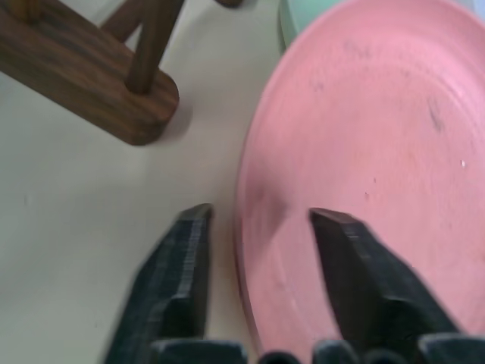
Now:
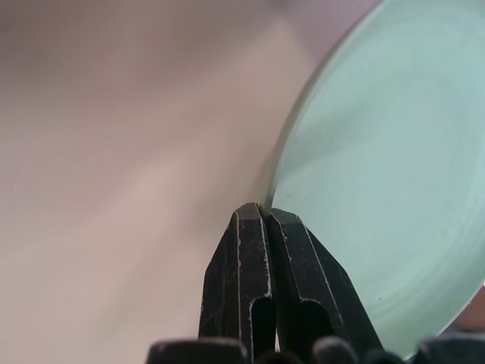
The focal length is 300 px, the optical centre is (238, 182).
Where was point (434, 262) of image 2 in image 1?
out of view
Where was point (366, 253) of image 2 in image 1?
out of view
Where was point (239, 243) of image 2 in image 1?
on the gripper
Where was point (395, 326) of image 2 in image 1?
out of view
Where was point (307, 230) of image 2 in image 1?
on the gripper
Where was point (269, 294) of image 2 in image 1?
on the gripper
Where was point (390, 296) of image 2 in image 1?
out of view
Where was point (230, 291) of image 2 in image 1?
on the gripper
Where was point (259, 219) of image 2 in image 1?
on the gripper
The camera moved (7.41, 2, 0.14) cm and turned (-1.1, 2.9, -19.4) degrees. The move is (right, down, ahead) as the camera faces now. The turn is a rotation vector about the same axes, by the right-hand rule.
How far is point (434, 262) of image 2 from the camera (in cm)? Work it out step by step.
Same point in image 1: out of view, so can't triangulate
Estimated depth ≈ 17.3 cm
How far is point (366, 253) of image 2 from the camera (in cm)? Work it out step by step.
Same point in image 1: out of view, so can't triangulate
Estimated depth ≈ 14.8 cm
